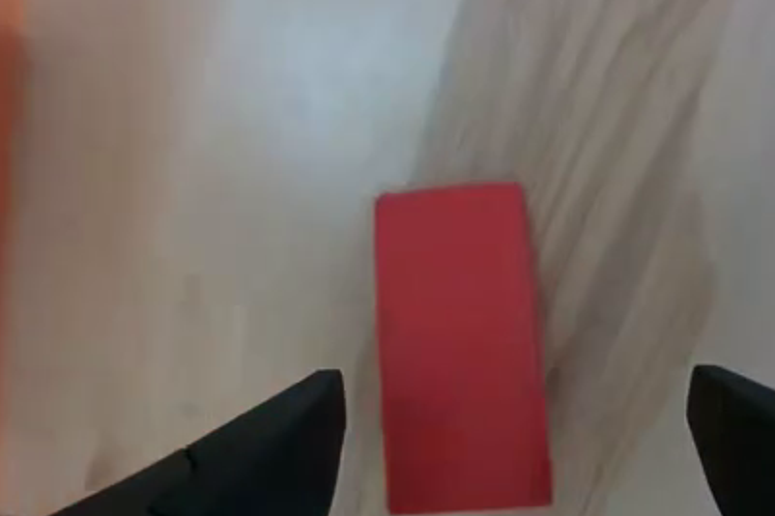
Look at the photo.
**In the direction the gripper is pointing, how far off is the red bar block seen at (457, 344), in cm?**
1.1 centimetres

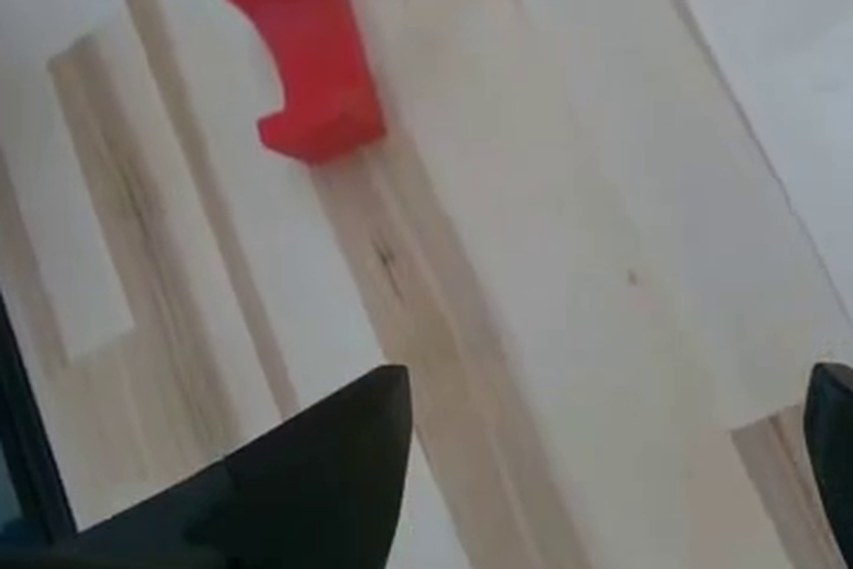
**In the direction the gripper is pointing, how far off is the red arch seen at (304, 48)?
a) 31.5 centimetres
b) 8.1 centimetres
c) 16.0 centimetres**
c) 16.0 centimetres

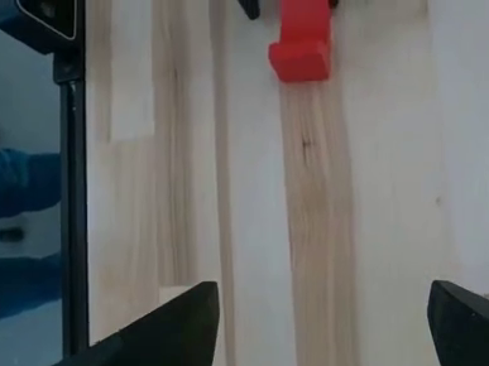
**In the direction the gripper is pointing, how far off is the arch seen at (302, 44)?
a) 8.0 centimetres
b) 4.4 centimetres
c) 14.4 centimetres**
c) 14.4 centimetres

